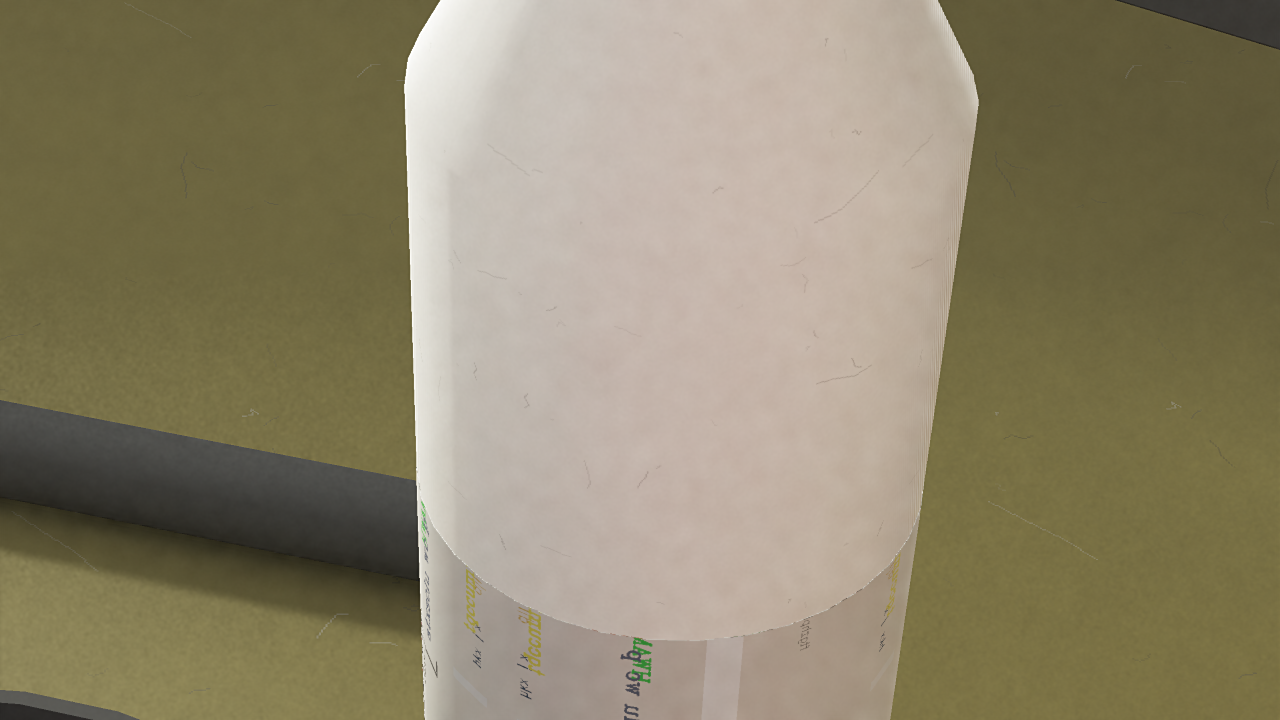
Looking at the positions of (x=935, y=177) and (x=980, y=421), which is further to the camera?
(x=980, y=421)

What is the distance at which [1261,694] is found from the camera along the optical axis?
597 millimetres

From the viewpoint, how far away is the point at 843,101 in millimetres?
339

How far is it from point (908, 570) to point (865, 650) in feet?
0.06

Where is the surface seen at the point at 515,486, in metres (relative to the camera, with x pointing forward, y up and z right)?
(0.376, -0.020, -0.019)

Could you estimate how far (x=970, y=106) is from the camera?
1.193 ft

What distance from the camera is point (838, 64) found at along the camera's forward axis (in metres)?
0.34

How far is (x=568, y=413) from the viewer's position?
0.36 metres

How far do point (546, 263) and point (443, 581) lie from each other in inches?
3.30

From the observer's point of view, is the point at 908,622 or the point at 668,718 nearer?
the point at 668,718

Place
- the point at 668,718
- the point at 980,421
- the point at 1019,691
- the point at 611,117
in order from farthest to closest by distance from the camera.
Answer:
the point at 980,421 → the point at 1019,691 → the point at 668,718 → the point at 611,117

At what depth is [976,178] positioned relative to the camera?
76.8 cm

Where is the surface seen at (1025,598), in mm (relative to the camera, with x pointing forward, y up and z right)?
(620, -61, 99)

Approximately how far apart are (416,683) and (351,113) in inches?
10.02

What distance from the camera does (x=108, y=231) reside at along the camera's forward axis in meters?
0.73

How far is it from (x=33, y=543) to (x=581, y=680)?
27.2 cm

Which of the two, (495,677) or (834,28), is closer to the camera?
(834,28)

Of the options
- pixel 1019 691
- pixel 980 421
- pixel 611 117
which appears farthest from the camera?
pixel 980 421

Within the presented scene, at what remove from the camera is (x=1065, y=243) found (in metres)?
0.74

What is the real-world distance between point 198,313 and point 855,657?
1.123ft

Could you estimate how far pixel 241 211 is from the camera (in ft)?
2.43

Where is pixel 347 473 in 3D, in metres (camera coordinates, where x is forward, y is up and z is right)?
(0.611, -0.029, -0.074)

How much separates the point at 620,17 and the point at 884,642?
5.30 inches
